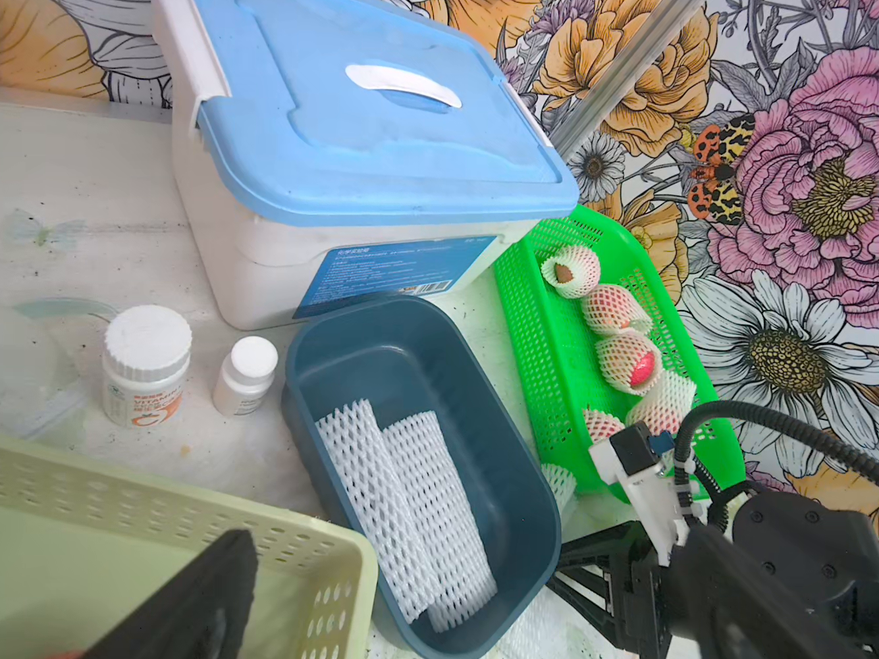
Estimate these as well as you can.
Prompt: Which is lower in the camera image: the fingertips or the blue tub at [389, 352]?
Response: the fingertips

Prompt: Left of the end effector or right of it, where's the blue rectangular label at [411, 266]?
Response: left

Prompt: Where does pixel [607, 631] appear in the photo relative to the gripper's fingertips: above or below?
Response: below

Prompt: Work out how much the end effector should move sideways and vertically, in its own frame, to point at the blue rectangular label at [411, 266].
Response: 5.7 cm left, 6.5 cm down

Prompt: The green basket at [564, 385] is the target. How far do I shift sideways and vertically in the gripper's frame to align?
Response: 8.6 cm right, 16.7 cm down

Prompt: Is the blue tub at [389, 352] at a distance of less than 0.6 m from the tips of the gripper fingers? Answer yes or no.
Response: yes

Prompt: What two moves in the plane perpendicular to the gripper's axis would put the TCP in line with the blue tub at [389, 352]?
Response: 8.3 cm left, 14.6 cm down

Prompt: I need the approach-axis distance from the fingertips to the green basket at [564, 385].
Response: ~28.4 cm

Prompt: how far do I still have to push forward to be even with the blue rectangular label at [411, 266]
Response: ~31.2 cm

